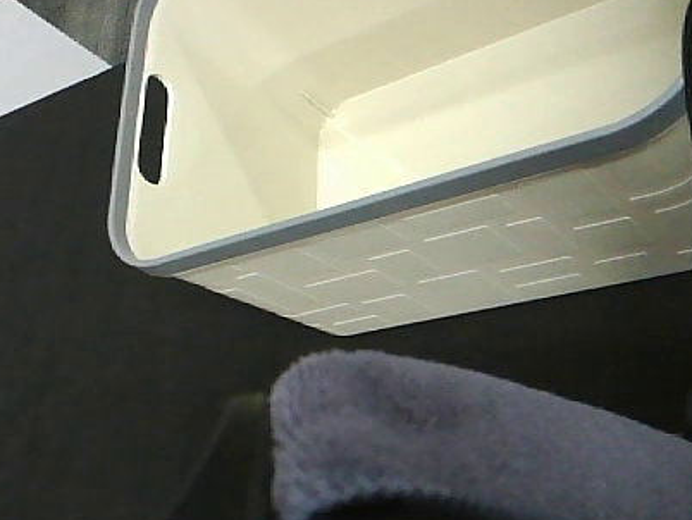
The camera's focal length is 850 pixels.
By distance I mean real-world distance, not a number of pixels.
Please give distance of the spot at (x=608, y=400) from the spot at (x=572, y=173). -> My estimate is 18.6 cm.
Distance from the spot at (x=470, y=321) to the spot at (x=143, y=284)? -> roughly 34.3 cm
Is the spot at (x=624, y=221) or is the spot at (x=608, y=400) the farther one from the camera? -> The spot at (x=608, y=400) sits farther back.
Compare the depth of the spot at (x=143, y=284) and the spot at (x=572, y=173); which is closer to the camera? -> Pretty sure it's the spot at (x=572, y=173).
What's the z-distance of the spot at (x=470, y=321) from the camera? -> I'd say 60.0 cm.
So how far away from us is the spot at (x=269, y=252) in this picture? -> Depth: 48.6 cm.
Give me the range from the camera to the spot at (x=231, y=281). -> It's about 52.9 cm away.
